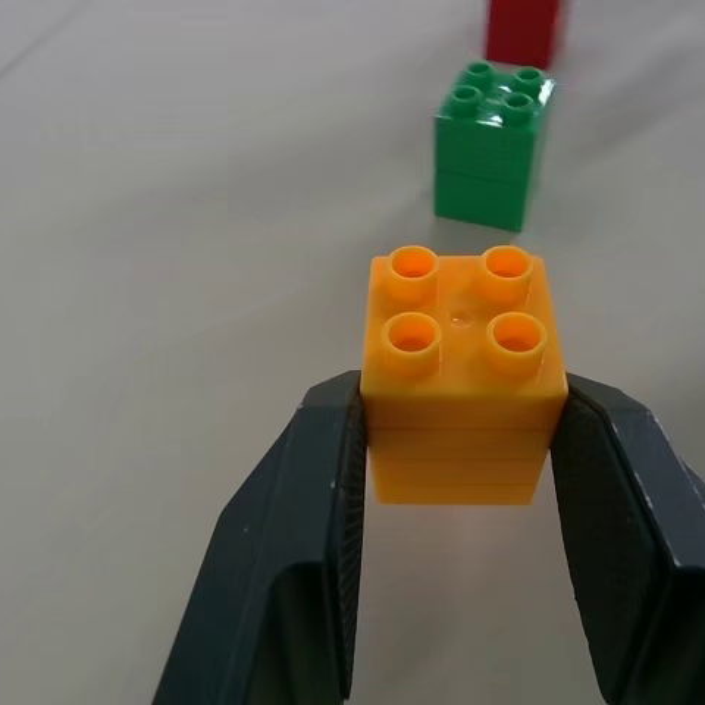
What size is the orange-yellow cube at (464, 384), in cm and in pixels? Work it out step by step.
Physical size ≈ 4.6 cm
Edges: (464, 256), (464, 504)
Size in the image = 504 - 256 = 248 px
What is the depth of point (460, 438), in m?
0.097
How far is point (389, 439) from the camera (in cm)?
9.9
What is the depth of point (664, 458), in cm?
7.0
